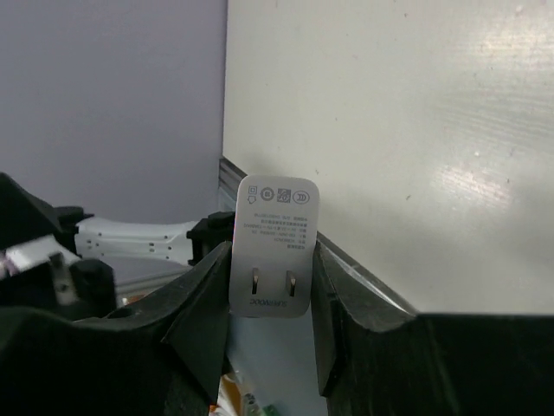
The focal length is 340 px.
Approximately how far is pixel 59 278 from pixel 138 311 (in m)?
0.215

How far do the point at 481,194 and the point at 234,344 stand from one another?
0.804 metres

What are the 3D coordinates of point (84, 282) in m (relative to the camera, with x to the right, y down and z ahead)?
(-0.149, 0.057, 0.251)

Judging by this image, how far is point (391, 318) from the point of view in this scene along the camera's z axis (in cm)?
6.9

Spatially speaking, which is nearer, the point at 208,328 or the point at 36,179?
the point at 208,328

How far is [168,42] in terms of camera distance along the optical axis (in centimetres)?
69.1

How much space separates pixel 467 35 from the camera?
0.281m

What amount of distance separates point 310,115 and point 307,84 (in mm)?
44

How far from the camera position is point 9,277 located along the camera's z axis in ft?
0.772

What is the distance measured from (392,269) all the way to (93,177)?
25.04 inches

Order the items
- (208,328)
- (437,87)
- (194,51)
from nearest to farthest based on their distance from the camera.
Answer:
(208,328), (437,87), (194,51)

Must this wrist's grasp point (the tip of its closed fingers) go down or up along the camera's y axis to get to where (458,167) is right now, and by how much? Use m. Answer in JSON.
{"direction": "up", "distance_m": 0.053}

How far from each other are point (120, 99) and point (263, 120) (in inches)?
12.10

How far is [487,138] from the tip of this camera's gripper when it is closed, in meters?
0.227

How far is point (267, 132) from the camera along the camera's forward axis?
614 millimetres

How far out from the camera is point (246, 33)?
0.651 meters

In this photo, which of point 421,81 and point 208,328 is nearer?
point 208,328

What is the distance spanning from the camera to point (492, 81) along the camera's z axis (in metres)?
0.268

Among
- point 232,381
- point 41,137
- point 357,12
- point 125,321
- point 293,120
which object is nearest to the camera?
point 125,321

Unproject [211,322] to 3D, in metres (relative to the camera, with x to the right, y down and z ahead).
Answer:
(-0.022, 0.035, 0.102)

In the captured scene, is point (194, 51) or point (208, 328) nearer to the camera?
point (208, 328)

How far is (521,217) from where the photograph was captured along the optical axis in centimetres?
26.0

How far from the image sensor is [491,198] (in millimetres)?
279

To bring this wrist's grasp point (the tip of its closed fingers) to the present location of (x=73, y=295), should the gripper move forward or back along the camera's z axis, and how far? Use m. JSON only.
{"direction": "forward", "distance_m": 0.089}

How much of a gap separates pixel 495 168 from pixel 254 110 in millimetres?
467

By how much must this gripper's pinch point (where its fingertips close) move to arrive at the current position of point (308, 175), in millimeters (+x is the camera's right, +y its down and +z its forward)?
(42, -65, 366)

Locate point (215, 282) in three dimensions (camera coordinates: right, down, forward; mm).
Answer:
(-21, 24, 107)
